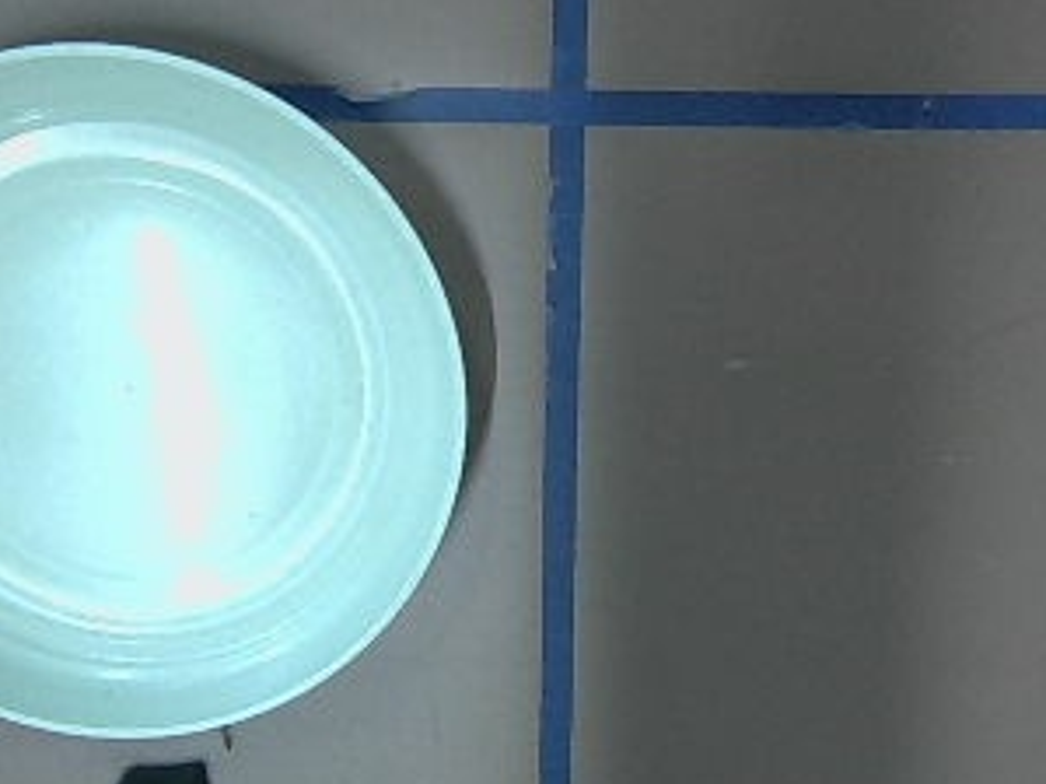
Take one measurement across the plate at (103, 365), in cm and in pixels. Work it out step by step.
Actual size ≈ 19.7 cm
Opposite edges: (104, 47), (104, 733)
Apparent size = 733 - 47 = 686 px
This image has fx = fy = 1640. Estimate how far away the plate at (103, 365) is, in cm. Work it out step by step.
Depth = focal length × actual size / apparent size = 1640 × 19.7 / 686 = 47.1 cm
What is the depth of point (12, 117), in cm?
44.3
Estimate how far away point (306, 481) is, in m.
0.48
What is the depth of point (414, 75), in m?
0.45
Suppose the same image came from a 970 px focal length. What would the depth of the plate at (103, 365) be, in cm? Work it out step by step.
Depth = focal length × actual size / apparent size = 970 × 19.7 / 686 = 27.9 cm
